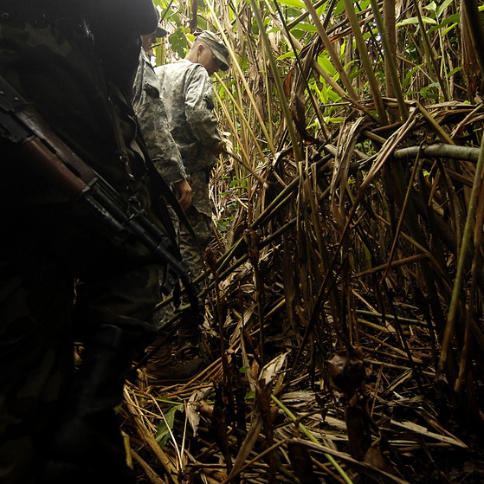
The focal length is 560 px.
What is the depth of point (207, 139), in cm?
308.1
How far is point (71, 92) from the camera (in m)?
1.433
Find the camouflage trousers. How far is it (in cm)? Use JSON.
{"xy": [196, 246], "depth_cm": 300.4}
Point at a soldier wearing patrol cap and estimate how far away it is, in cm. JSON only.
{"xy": [196, 132], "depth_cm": 307.0}
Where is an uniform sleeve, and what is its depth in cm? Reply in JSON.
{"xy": [156, 125], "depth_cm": 280.5}
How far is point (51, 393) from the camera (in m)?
1.383
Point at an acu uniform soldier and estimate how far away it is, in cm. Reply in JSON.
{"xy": [178, 184], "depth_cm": 281.3}
